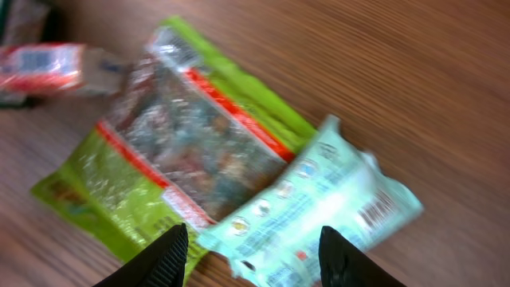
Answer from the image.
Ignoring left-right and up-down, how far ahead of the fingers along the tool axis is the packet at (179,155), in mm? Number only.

97

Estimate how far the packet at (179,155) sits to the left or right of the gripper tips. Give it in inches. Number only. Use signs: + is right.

-2.1

